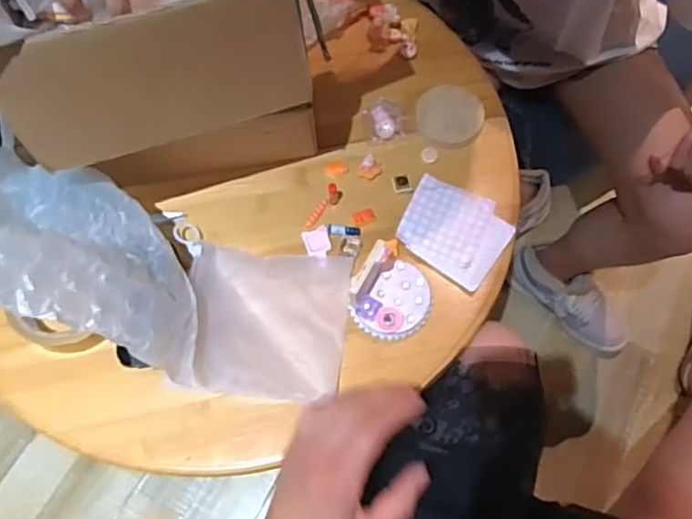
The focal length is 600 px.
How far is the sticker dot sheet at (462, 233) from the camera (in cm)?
59.5
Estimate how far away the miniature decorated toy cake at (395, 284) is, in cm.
54.8
